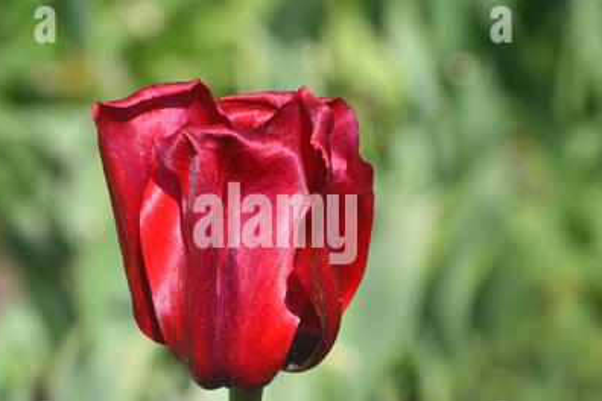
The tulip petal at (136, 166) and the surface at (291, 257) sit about 4 cm from each other.
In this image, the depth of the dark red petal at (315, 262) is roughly 46 cm.
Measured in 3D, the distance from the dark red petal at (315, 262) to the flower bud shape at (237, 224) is 2 cm.
